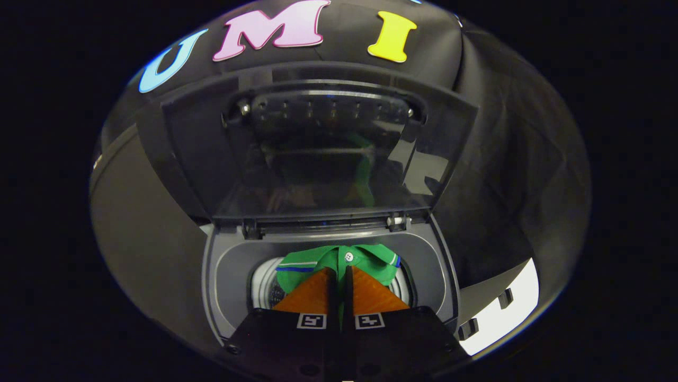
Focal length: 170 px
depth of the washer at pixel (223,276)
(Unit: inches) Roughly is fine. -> 7 inches
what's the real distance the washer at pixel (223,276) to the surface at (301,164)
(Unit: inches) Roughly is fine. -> 8 inches
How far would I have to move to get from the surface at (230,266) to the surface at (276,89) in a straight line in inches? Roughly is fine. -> 11 inches
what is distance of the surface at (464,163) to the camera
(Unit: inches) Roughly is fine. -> 23 inches
